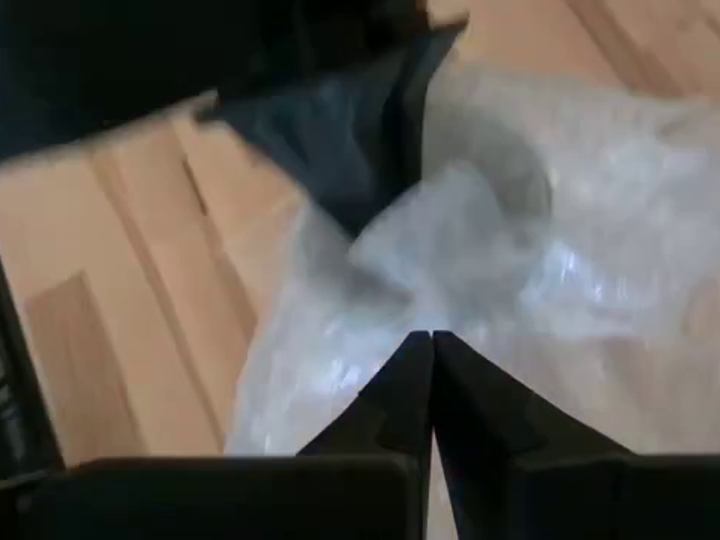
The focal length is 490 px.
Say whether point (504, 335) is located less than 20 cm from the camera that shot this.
no
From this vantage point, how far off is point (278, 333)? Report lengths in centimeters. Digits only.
27.6
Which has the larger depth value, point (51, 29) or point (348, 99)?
point (348, 99)
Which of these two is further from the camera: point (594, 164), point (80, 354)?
point (80, 354)
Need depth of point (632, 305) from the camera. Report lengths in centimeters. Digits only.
24.2
